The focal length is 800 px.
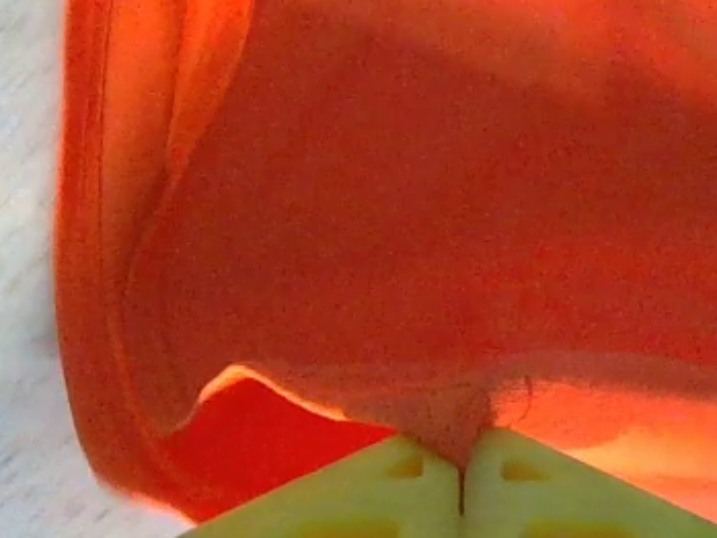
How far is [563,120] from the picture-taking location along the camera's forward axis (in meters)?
0.386

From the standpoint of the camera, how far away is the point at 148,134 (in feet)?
0.959

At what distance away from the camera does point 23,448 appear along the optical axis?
27.8 centimetres

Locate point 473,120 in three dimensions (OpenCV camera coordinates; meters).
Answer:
(0.053, -0.068, 0.359)

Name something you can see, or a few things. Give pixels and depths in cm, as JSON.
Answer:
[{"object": "cloth", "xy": [492, 204], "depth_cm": 35.1}]

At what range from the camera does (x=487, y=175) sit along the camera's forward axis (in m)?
0.355

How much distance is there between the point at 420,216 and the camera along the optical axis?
0.335 m

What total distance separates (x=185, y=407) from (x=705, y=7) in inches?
15.44

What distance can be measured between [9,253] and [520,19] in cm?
25.1

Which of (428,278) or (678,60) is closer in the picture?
(428,278)

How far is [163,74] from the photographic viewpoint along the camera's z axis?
11.70 inches

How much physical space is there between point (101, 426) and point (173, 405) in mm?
23

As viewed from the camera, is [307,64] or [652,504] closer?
[652,504]

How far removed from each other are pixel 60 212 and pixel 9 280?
2.7cm

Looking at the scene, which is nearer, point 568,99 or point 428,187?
point 428,187

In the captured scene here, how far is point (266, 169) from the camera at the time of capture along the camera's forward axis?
0.309 m

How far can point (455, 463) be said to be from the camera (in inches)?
3.21

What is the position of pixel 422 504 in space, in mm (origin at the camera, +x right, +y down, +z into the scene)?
(6, 21, 73)
